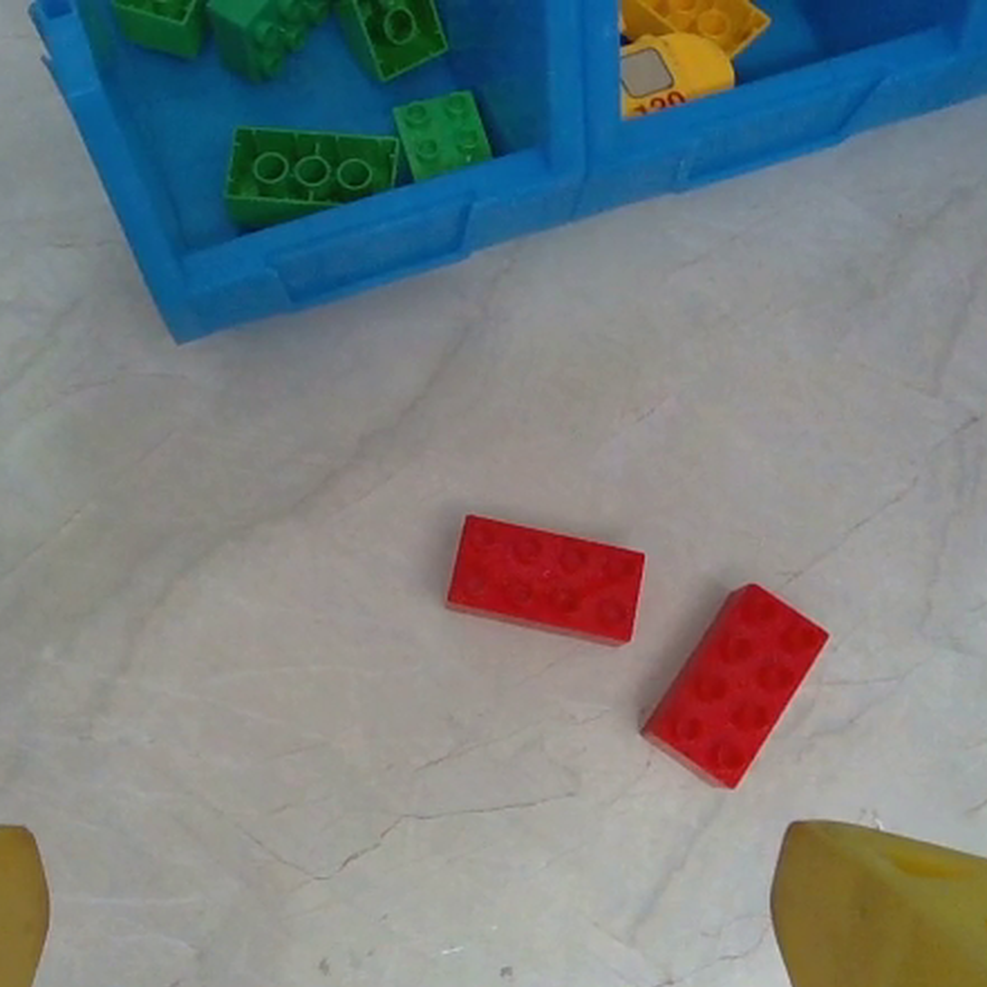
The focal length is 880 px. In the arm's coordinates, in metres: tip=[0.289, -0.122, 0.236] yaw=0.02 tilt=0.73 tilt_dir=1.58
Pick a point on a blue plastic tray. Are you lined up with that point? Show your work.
Blue plastic tray: pixel (838, 68)
Where the gripper would land if lowered vertically: (399, 813)
Offset right in the picture: about 0.157 m
Offset up in the picture: about 0.249 m
Picture right, in the arm's axes = (cos(yaw), sin(yaw)) = (cos(0.02), sin(0.02)) = (1.000, 0.020)
Picture up, in the arm's axes = (-sin(yaw), cos(yaw)) = (-0.020, 1.000)
Move = offset right * picture right + offset up * picture up = 0.157 * (1.000, 0.020) + 0.249 * (-0.020, 1.000) = (0.152, 0.252) m
Goal = tip + move = (0.289, -0.122) + (0.152, 0.252) = (0.441, 0.130) m
Length of the move = sqrt(0.152^2 + 0.252^2) = 0.294 m
Lined up (within 0.02 m)? 0.294 >= 0.02, so no
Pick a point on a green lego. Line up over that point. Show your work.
Green lego: pixel (444, 135)
Where the gripper would land if lowered vertically: (399, 813)
Offset right in the picture: about 0.020 m
Offset up in the picture: about 0.251 m
Picture right, in the arm's axes = (cos(yaw), sin(yaw)) = (cos(0.02), sin(0.02)) = (1.000, 0.020)
Picture up, in the arm's axes = (-sin(yaw), cos(yaw)) = (-0.020, 1.000)
Move = offset right * picture right + offset up * picture up = 0.020 * (1.000, 0.020) + 0.251 * (-0.020, 1.000) = (0.015, 0.251) m
Goal = tip + move = (0.289, -0.122) + (0.015, 0.251) = (0.304, 0.129) m
Length of the move = sqrt(0.015^2 + 0.251^2) = 0.251 m
Lined up already (within 0.02 m)? 0.251 >= 0.02, so no
